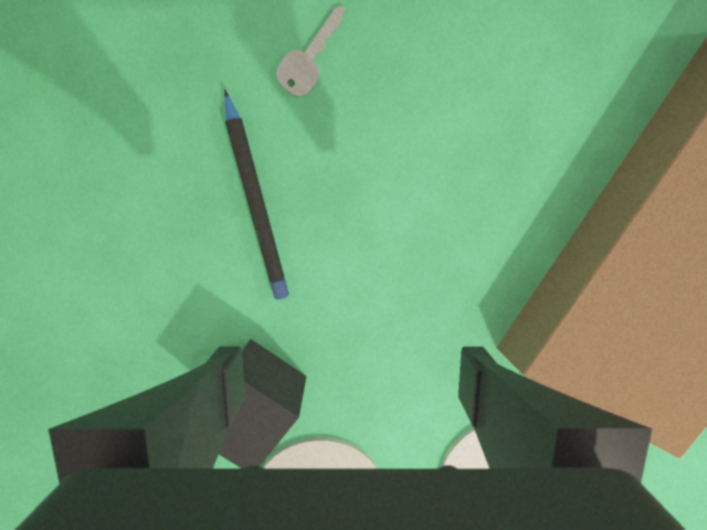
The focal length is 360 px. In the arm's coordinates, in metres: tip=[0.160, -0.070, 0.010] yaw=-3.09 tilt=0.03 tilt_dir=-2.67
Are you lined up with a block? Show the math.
Block: at (263, 406)
Where the gripper would land: (347, 295)
Error right in the image: about -0.042 m
Error up in the image: about -0.046 m
Image right, in the arm's axes = (cos(yaw), sin(yaw)) = (cos(-3.09), sin(-3.09)) = (-0.999, -0.052)
Image up, in the arm's axes = (-sin(yaw), cos(yaw)) = (0.052, -0.999)
Move = error right * image right + error up * image up = -0.042 * (-0.999, -0.052) + (-0.046) * (0.052, -0.999) = (0.040, 0.048) m
Goal = tip + move = (0.160, -0.070) + (0.040, 0.048) = (0.200, -0.022) m
Distance to move = sqrt(0.040^2 + 0.048^2) = 0.062 m
Lined up (within 0.02 m)? 0.062 >= 0.02, so no
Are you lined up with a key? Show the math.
Key: at (305, 63)
Where the gripper would land: (347, 295)
Error right in the image: about -0.022 m
Error up in the image: about 0.125 m
Image right, in the arm's axes = (cos(yaw), sin(yaw)) = (cos(-3.09), sin(-3.09)) = (-0.999, -0.052)
Image up, in the arm's axes = (-sin(yaw), cos(yaw)) = (0.052, -0.999)
Move = error right * image right + error up * image up = -0.022 * (-0.999, -0.052) + 0.125 * (0.052, -0.999) = (0.028, -0.124) m
Goal = tip + move = (0.160, -0.070) + (0.028, -0.124) = (0.188, -0.194) m
Distance to move = sqrt(0.028^2 + (-0.124)^2) = 0.127 m
Lined up (within 0.02 m)? 0.127 >= 0.02, so no
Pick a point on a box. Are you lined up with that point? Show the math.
Box: at (634, 284)
Where the gripper would land: (347, 295)
Error right in the image: about 0.145 m
Error up in the image: about 0.016 m
Image right, in the arm's axes = (cos(yaw), sin(yaw)) = (cos(-3.09), sin(-3.09)) = (-0.999, -0.052)
Image up, in the arm's axes = (-sin(yaw), cos(yaw)) = (0.052, -0.999)
Move = error right * image right + error up * image up = 0.145 * (-0.999, -0.052) + 0.016 * (0.052, -0.999) = (-0.144, -0.024) m
Goal = tip + move = (0.160, -0.070) + (-0.144, -0.024) = (0.016, -0.094) m
Distance to move = sqrt((-0.144)^2 + (-0.024)^2) = 0.146 m
Lined up (within 0.02 m)? 0.146 >= 0.02, so no
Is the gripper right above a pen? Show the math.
Pen: at (255, 199)
Where the gripper would land: (347, 295)
Error right in the image: about -0.049 m
Error up in the image: about 0.057 m
Image right, in the arm's axes = (cos(yaw), sin(yaw)) = (cos(-3.09), sin(-3.09)) = (-0.999, -0.052)
Image up, in the arm's axes = (-sin(yaw), cos(yaw)) = (0.052, -0.999)
Move = error right * image right + error up * image up = -0.049 * (-0.999, -0.052) + 0.057 * (0.052, -0.999) = (0.052, -0.054) m
Goal = tip + move = (0.160, -0.070) + (0.052, -0.054) = (0.212, -0.124) m
Distance to move = sqrt(0.052^2 + (-0.054)^2) = 0.075 m
Lined up (within 0.02 m)? 0.075 >= 0.02, so no
